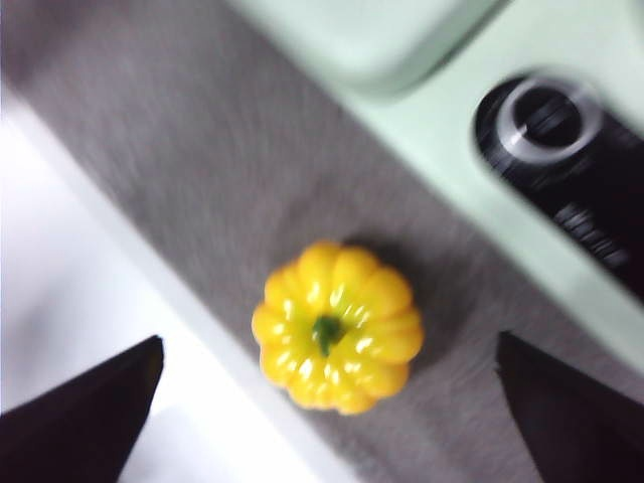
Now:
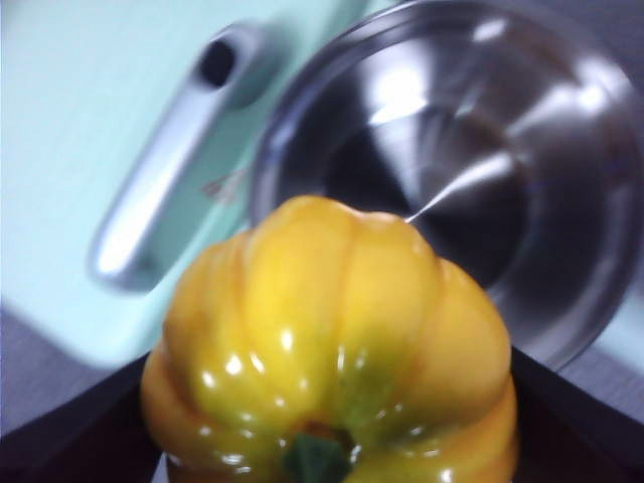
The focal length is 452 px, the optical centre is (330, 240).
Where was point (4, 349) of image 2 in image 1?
[161, 116]
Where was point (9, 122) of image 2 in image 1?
out of view
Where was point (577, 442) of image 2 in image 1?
on the gripper
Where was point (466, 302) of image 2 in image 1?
moved
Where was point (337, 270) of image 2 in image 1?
moved
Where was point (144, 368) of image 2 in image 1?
on the gripper
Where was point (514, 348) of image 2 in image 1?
on the gripper
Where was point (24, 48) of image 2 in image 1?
out of view
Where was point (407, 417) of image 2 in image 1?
moved
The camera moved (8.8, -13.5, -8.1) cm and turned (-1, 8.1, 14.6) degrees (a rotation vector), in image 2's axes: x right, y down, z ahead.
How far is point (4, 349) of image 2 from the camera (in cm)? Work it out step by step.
Match in image 1: (161, 116)
Lens distortion: small
Without the rotation = (161, 116) rotated by (1, -8.1, -14.6) degrees = (54, 157)
Shift in y = 157 − 349 = -192 px
Pixels from centre = 157 − 240 = -83 px
Depth = (focal length × move down − pixels from centre × move ahead) / shift = (452 × (-13.5) − (-83) × (-8.1)) / (-192) = (-6102 − 672.3) / (-192) = -6774.3 / (-192) = 35.3 cm
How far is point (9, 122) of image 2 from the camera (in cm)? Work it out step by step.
Match in image 1: out of view, so can't triangulate
Estimated depth ≈ 25.0 cm
